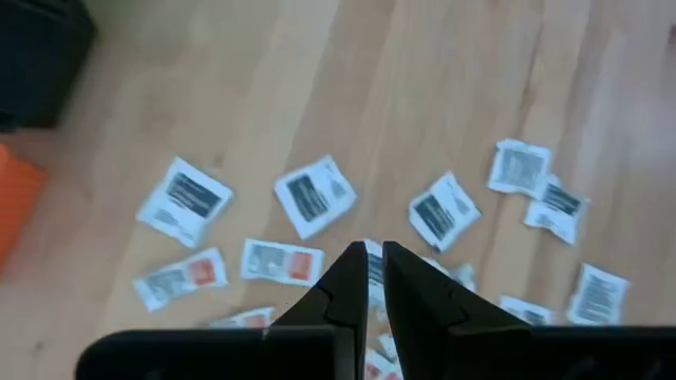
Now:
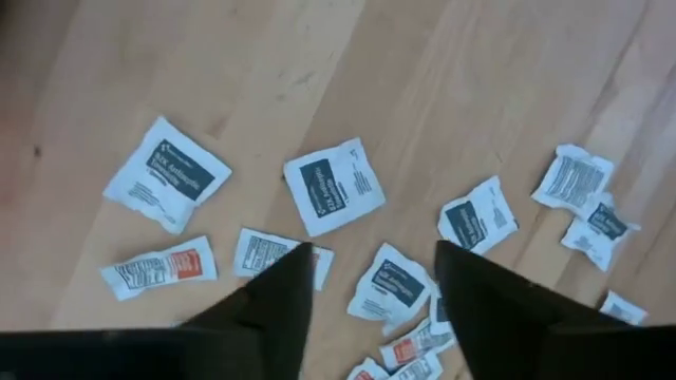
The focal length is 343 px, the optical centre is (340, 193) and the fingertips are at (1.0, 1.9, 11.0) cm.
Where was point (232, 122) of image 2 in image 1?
[231, 155]
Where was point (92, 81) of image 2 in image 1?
[128, 138]
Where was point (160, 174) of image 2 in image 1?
[178, 200]
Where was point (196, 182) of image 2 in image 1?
[206, 203]
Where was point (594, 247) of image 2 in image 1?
[555, 223]
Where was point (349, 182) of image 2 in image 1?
[328, 190]
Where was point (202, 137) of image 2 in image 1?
[208, 169]
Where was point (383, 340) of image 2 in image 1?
[380, 329]
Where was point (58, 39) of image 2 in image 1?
[105, 112]
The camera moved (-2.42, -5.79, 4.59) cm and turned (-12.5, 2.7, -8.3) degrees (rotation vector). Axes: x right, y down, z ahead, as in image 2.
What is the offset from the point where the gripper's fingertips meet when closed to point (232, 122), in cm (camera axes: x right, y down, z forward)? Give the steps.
Match in image 1: (231, 155)
Lens distortion: small
With the camera's turn undone = (231, 155) rotated by (12.5, -2.7, 8.3) degrees = (219, 57)
Parallax in y = 57 - 122 = -65 px
Pixels from centre = 57 - 193 = -136 px
Depth = (focal length × move down - pixels from centre × move ahead) / parallax = (343 × (-5.79) - (-136) × 4.59) / (-65) = (-1985.97 - (-624.24)) / (-65) = -1361.73 / (-65) = 20.9 cm
Right of the camera = (x - centre x) × depth / focal length = (232 - 340) × 20.9 / 343 = -6.6 cm
Down from the camera = (y - centre y) × depth / focal length = (122 - 193) × 20.9 / 343 = -4.3 cm
From the fingertips = (right, down, depth) - fingertips = (-6.6, -4.3, 20.9) - (1.0, 1.9, 11.0) = (-7.6, -6.2, 9.9) cm
Between the fingers? no
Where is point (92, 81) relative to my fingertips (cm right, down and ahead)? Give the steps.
Match in image 1: (128, 138)
Lens distortion: small
With the camera's turn undone = (128, 138) rotated by (12.5, -2.7, 8.3) degrees = (105, 19)
Parallax in y = 19 - 81 = -62 px
Pixels from centre = 19 - 193 = -174 px
Depth = (focal length × move down - pixels from centre × move ahead) / parallax = (343 × (-5.79) - (-174) × 4.59) / (-62) = (-1985.97 - (-798.66)) / (-62) = -1187.31 / (-62) = 19.2 cm
Right of the camera ≈ -14.1 cm
Down from the camera ≈ -6.3 cm
From the fingertips = (right, down, depth) - fingertips = (-14.1, -6.3, 19.2) - (1.0, 1.9, 11.0) = (-15.1, -8.2, 8.2) cm
Between the fingers? no
